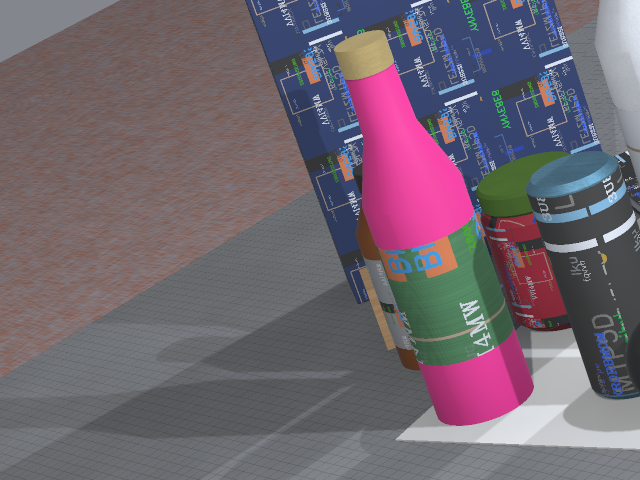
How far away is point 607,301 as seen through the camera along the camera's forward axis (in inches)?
51.31

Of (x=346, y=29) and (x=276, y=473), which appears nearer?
(x=276, y=473)

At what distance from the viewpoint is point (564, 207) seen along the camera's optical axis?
1.29 metres

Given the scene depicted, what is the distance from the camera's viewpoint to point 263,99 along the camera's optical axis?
5.04 m

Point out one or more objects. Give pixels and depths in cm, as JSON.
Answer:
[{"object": "bottle", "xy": [432, 248], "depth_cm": 132.9}]

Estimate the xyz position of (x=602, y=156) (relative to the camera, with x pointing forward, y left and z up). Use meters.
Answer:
(1.305, -0.156, 0.046)

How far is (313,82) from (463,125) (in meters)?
0.11

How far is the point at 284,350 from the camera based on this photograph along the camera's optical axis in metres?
1.58

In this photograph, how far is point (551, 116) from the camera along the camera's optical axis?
5.194 feet

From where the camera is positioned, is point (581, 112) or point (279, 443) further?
point (581, 112)

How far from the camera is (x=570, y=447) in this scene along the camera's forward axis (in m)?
1.30

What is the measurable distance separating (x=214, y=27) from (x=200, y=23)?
9.8cm

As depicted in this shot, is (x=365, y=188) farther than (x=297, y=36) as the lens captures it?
No

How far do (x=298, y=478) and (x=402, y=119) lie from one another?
8.81 inches

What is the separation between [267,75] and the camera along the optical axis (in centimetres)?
521.3

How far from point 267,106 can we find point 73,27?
58.48 inches

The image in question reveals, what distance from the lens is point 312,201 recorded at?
1.84 meters

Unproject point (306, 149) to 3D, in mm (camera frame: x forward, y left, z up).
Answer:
(1569, 9, 60)
